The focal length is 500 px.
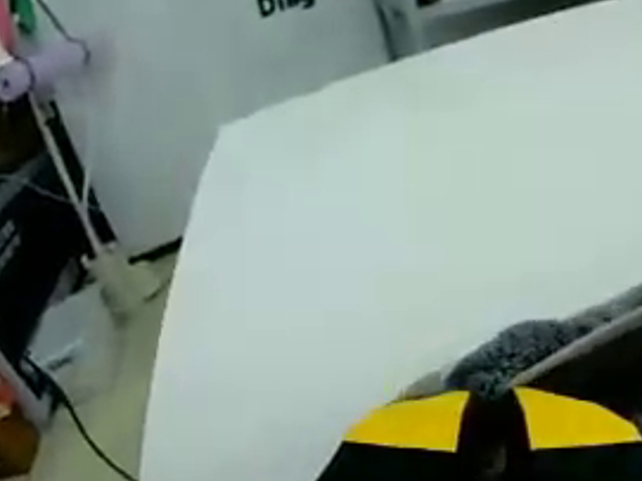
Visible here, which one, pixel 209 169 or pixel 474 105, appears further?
pixel 209 169

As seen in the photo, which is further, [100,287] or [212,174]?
[100,287]

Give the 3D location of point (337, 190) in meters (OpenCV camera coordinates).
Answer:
(0.015, -0.044, 0.451)

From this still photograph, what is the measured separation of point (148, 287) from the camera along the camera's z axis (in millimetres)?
2260

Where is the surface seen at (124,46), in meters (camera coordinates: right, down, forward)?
(-1.011, -0.859, 2.182)

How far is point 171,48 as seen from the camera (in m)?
2.25

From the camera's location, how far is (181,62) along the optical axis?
2290 millimetres

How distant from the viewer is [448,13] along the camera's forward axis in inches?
72.55

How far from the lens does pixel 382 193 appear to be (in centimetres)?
41.2

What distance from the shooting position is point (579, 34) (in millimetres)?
639

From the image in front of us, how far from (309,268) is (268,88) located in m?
2.25

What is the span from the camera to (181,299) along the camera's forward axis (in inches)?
15.27

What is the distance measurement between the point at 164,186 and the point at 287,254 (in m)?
2.27

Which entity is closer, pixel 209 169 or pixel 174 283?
pixel 174 283

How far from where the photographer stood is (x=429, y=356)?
9.35 inches

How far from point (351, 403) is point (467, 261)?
113 millimetres

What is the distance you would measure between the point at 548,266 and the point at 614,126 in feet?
0.62

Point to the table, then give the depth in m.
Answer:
[434, 221], 0.340 m
